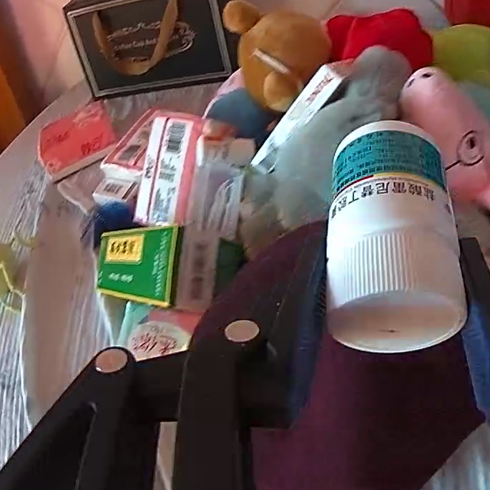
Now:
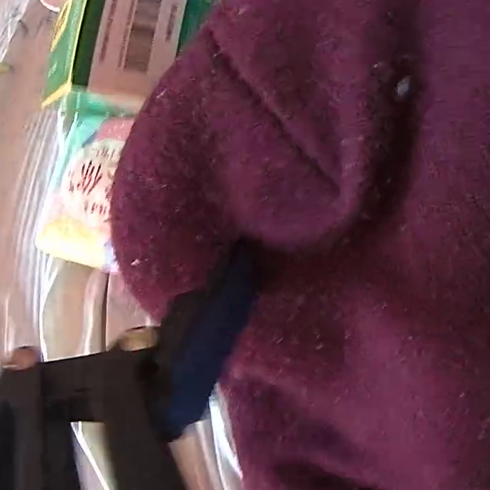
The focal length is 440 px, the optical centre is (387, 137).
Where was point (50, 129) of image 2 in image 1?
[88, 302]
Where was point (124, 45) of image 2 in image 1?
[191, 289]
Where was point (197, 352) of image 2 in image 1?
on the gripper
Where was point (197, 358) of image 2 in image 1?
on the gripper
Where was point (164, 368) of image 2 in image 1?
on the gripper
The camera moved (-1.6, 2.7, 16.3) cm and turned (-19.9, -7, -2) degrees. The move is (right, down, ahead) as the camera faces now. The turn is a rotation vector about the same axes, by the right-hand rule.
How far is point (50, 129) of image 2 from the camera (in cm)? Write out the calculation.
In image 1: (88, 302)
Lens distortion: too large to triangulate
Depth by eye ≈ 24.5 cm
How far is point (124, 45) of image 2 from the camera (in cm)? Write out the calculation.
In image 1: (191, 289)
Lens distortion: too large to triangulate
Depth by eye ≈ 10.8 cm
